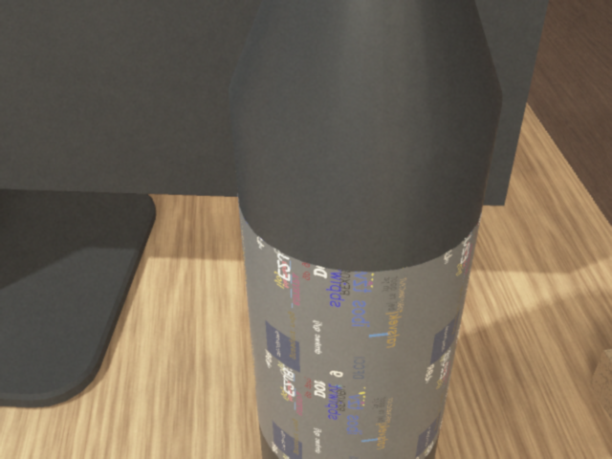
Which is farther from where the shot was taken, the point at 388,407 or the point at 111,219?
the point at 111,219

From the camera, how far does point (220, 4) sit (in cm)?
28.5

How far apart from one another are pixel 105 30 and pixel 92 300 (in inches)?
5.97

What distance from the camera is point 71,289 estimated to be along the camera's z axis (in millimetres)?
387

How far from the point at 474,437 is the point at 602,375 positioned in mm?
68

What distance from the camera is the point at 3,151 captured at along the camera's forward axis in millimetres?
340

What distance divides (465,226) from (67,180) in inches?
8.83

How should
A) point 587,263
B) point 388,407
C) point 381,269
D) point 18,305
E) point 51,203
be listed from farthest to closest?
point 51,203 → point 587,263 → point 18,305 → point 388,407 → point 381,269

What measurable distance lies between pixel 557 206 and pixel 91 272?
292 mm

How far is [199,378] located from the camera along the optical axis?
0.351 m

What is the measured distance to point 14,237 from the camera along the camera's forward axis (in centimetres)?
42.1

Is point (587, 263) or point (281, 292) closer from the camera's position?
point (281, 292)

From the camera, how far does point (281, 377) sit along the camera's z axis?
0.235 meters

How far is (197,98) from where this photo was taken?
1.030 feet

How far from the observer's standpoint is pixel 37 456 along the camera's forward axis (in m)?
0.318

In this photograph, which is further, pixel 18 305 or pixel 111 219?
pixel 111 219

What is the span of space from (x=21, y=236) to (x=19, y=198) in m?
0.040

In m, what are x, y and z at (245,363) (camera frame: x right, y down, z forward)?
(-0.031, 0.068, 0.358)

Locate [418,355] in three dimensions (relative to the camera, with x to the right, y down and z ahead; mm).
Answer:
(35, 39, 220)

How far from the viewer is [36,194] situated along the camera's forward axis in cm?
45.4

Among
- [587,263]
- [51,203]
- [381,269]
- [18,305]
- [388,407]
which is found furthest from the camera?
[51,203]

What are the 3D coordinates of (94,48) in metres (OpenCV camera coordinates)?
(-0.091, -0.078, 0.302)

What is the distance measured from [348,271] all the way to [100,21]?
17.2cm
